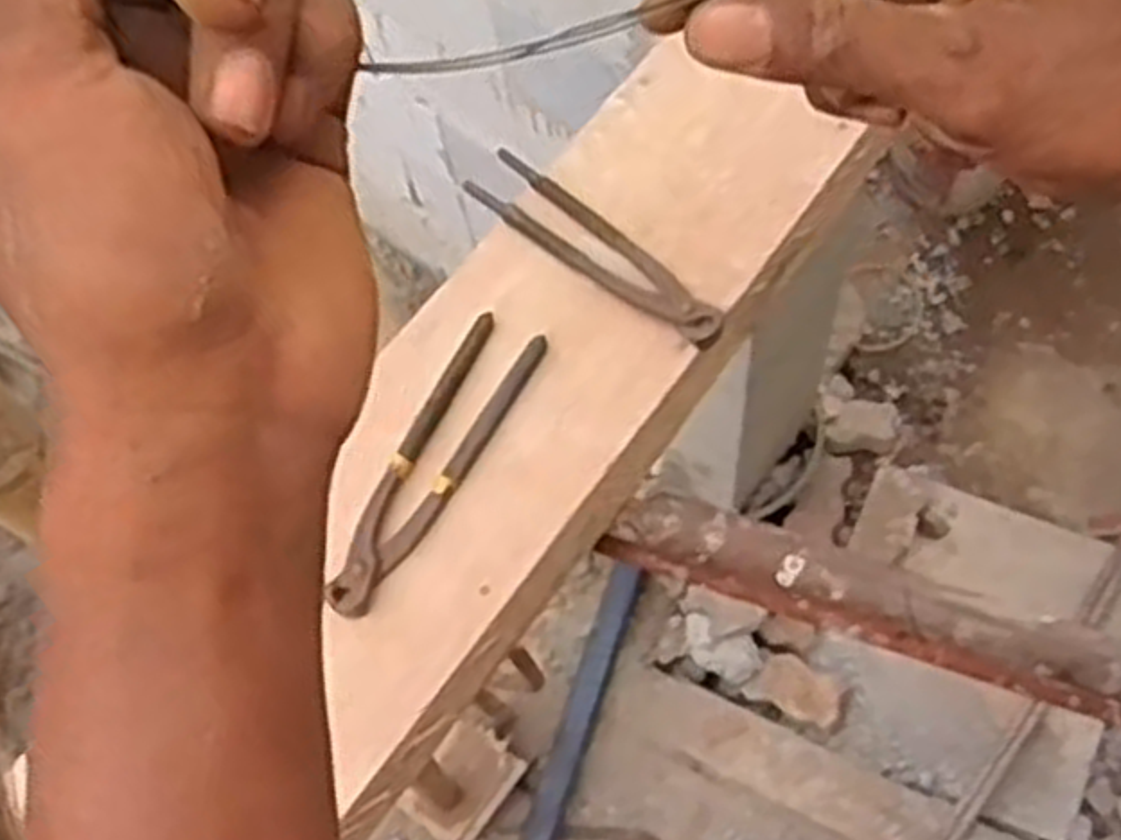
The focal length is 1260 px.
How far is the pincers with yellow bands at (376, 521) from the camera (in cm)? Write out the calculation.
Edge pixels: (533, 336), (355, 619)
Actual span ≈ 22.2 cm
Span in the image = √((533 − 355)² + (619 − 336)²) = 334 px
Distance from the camera = focal length × actual span ÷ span in the image = 1260 × 22.2 ÷ 334 = 83.7 cm
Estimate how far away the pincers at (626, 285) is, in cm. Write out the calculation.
Edge pixels: (467, 180), (704, 349)
Actual span ≈ 20.6 cm
Span in the image = √((704 − 467)² + (349 − 180)²) = 291 px
Distance from the camera = focal length × actual span ÷ span in the image = 1260 × 20.6 ÷ 291 = 89.2 cm
